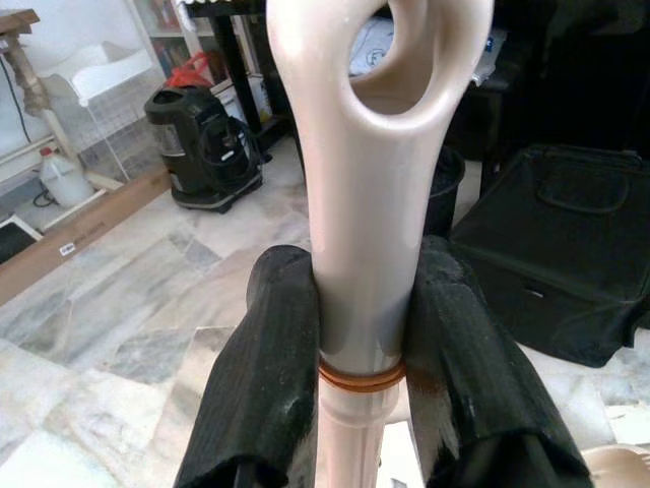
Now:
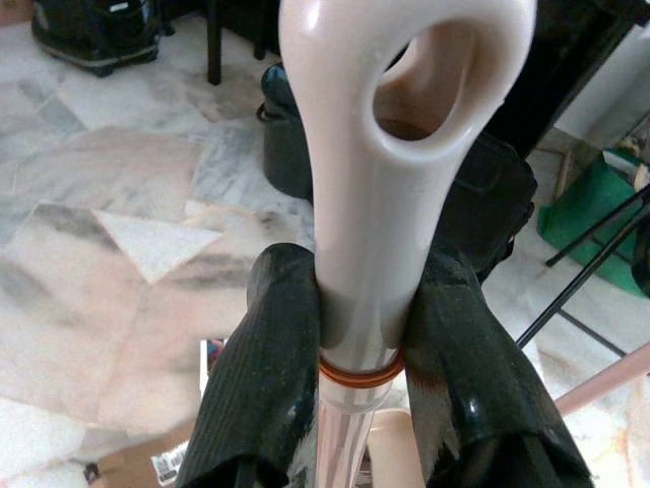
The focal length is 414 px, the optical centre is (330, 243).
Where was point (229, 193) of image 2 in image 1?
hidden
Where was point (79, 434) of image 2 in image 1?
out of view
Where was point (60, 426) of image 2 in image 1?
out of view
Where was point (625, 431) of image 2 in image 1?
out of view
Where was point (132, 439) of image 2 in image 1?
out of view
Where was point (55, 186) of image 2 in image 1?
[205, 312]
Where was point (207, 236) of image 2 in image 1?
hidden
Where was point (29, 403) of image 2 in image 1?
out of view
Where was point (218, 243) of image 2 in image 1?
hidden
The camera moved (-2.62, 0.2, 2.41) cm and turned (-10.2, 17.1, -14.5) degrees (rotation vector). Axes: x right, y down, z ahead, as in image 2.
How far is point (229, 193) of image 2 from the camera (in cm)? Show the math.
Match in image 1: hidden, so can't triangulate
Depth ≈ 111.3 cm
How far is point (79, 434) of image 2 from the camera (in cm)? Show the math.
Match in image 1: out of view, so can't triangulate
Depth ≈ 71.3 cm
